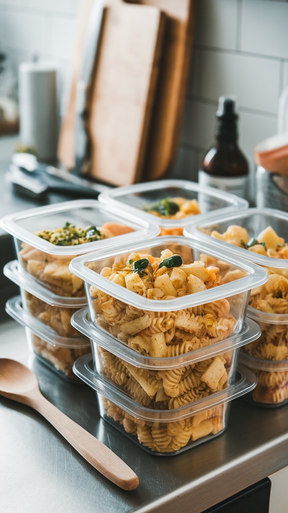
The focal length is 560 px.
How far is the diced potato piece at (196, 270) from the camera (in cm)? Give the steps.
Edge pixels: (180, 266), (208, 277)
True span: about 3.5 cm
Span in the image = sqrt((208 - 180)^2 + (277 - 266)^2) = 30 px
Depth = focal length * true span / span in the image = 560 * 3.5 / 30 = 65.3 cm
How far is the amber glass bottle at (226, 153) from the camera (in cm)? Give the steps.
Edge pixels: (233, 98), (208, 186)
True span: about 17.3 cm
Span in the image = sqrt((233 - 208)^2 + (186 - 98)^2) = 91 px
Depth = focal length * true span / span in the image = 560 * 17.3 / 91 = 106.5 cm
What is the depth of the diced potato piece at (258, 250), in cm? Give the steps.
Edge pixels: (248, 248), (267, 255)
True span: about 2.7 cm
Span in the image = sqrt((267 - 248)^2 + (255 - 248)^2) = 20 px
Depth = focal length * true span / span in the image = 560 * 2.7 / 20 = 75.6 cm
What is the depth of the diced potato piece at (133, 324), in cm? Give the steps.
Edge pixels: (123, 331), (151, 317)
True span: about 3.2 cm
Span in the image = sqrt((151 - 123)^2 + (331 - 317)^2) = 31 px
Depth = focal length * true span / span in the image = 560 * 3.2 / 31 = 57.8 cm
